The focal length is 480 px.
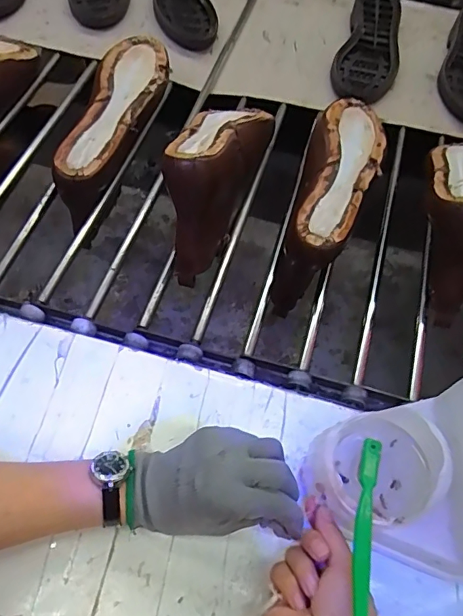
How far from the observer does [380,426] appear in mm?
396

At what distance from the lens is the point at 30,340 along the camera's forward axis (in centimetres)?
45.0

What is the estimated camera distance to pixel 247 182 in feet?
1.98

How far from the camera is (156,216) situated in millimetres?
786

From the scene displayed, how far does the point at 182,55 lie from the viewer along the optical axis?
2.498ft

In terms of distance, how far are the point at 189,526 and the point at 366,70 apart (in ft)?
2.34

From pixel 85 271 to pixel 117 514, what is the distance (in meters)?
0.46

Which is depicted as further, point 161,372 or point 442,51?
point 442,51

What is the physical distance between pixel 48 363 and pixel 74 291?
27.9cm

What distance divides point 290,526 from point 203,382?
0.15 metres

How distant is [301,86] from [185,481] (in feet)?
2.00

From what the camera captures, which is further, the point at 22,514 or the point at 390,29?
the point at 390,29

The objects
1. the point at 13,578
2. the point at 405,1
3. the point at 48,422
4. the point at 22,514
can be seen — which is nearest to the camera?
the point at 22,514

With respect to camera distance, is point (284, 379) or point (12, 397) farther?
point (284, 379)

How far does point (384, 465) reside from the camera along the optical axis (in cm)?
38.4

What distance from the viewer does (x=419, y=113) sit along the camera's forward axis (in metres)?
0.73

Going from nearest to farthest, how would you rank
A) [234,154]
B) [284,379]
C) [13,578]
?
[13,578] → [284,379] → [234,154]

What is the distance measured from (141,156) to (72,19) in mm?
232

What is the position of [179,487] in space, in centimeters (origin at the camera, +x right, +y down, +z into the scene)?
(-3.7, 12.6, 33.4)

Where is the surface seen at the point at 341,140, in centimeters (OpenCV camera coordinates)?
(12.9, -19.6, 57.5)

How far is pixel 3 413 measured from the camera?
0.41 metres

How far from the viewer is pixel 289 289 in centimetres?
57.2

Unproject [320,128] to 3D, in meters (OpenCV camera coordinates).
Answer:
(0.108, -0.218, 0.597)
